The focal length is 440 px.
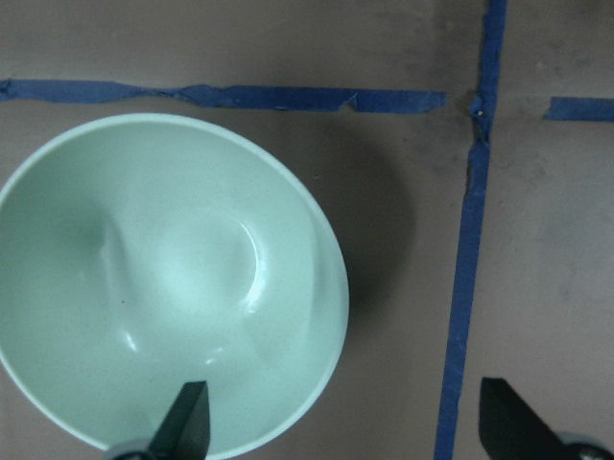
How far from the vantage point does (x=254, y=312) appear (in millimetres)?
209

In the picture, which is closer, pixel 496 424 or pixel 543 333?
pixel 496 424

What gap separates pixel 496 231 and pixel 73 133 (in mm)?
178

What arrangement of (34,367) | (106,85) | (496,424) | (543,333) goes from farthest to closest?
(543,333) > (106,85) > (34,367) > (496,424)

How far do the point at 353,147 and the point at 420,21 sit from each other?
59 millimetres

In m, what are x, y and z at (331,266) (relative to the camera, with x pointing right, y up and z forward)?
(0.007, -0.015, 0.162)

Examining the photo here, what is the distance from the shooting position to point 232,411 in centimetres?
18.9

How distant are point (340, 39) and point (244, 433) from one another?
0.17 meters

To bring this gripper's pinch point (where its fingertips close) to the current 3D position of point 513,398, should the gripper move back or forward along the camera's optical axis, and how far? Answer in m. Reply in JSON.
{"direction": "back", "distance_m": 0.031}

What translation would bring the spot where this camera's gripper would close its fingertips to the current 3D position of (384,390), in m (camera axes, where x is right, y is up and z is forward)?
(0.025, -0.023, 0.066)

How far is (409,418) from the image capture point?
0.23 meters

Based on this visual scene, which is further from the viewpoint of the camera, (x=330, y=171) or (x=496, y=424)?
(x=330, y=171)

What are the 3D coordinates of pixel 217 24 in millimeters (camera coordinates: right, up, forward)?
(-41, 87, 189)

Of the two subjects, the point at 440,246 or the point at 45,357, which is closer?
the point at 45,357

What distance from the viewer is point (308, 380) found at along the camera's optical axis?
17.2 centimetres

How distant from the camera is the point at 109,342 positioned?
19.9cm

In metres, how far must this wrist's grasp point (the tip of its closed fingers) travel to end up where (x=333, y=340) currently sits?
0.02

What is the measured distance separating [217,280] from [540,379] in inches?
6.62

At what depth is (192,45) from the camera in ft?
0.63

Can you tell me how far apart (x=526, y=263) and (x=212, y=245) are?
0.484 feet

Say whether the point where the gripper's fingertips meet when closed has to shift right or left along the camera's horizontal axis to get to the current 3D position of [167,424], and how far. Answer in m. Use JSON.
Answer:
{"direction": "left", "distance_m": 0.049}

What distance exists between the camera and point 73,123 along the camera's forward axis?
200 mm

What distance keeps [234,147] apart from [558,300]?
0.555ft

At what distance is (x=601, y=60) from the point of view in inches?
7.45

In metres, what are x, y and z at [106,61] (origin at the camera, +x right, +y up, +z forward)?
(-0.091, 0.072, 0.194)

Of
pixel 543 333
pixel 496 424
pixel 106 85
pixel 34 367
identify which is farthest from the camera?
pixel 543 333

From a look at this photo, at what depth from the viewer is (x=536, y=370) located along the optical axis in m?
0.22
